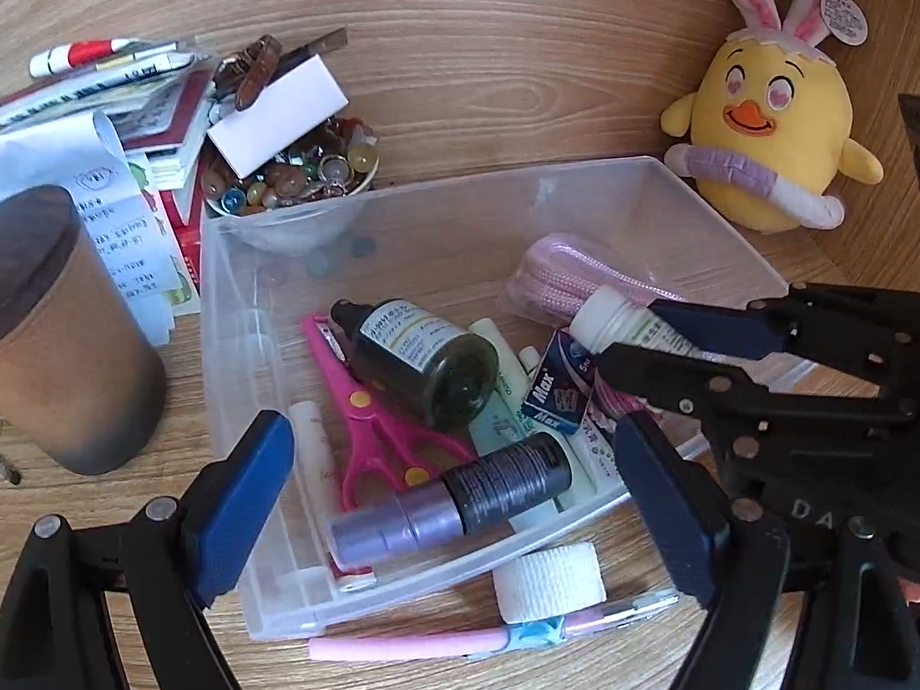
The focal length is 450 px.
<question>Nearer to camera: the yellow plush chick at x=769, y=116, or the white tape roll at x=557, y=580? Use a full sentence.</question>
<answer>Between the yellow plush chick at x=769, y=116 and the white tape roll at x=557, y=580, the one closer to the camera is the white tape roll.</answer>
<question>From this photo, how wide is the pill bottle at x=431, y=365? Use a full sentence.</question>
<answer>The pill bottle at x=431, y=365 has a width of 1.4in.</answer>
<question>What's the range from the camera to the pill bottle at x=431, y=365? Use a full sentence.</question>
<answer>The pill bottle at x=431, y=365 lies at roughly 6.4in from the camera.</answer>
